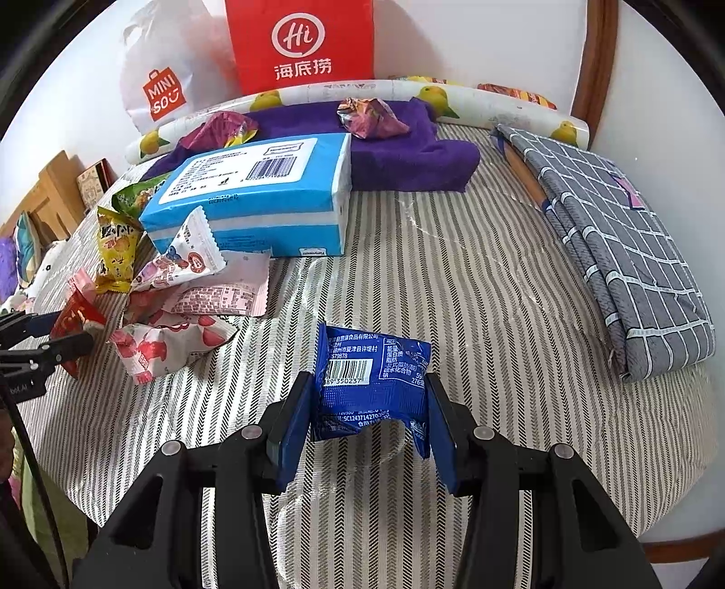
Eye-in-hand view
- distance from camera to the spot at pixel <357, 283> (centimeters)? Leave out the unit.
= 17.6
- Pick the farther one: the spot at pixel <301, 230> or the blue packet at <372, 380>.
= spot at pixel <301, 230>
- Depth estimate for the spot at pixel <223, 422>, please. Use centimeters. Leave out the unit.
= 12.6
